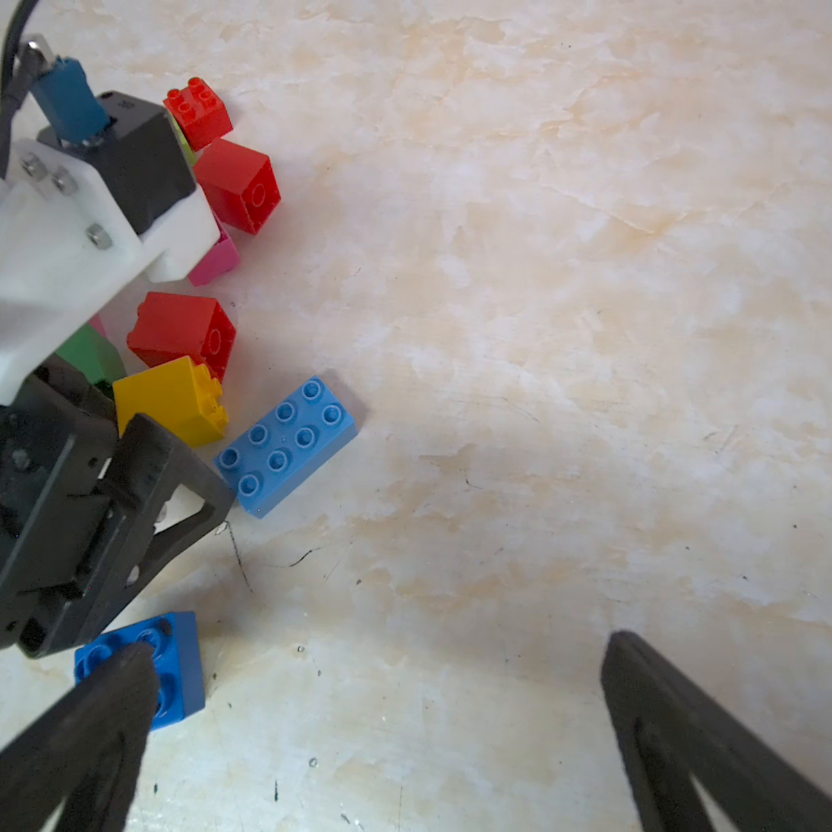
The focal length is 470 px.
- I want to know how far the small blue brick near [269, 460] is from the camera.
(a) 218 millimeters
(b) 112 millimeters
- a
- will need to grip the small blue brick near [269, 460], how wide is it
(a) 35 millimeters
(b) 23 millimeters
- a
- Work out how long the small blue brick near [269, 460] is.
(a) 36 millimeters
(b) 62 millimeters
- b
